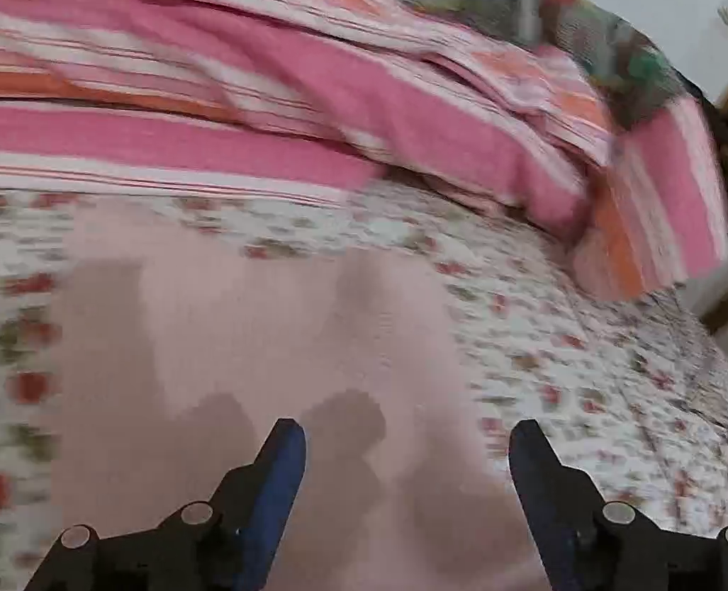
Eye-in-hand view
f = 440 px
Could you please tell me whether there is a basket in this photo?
No, there isn't one.
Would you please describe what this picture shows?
A pale pink piece of fabric lies on a white floral sheet in front of two dark gripper fingers, with a bunched-up, brightly striped cloth behind it.
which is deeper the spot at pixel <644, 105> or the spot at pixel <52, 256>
The spot at pixel <644, 105>, it's more distant.
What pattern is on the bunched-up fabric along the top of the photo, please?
It mostly has stripes in pink, white and orange.
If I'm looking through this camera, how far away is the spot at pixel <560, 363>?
That's 14.4 inches.
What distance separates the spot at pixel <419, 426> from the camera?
It's about 9.9 inches away.
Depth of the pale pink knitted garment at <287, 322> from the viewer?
Maybe 10.6 inches.
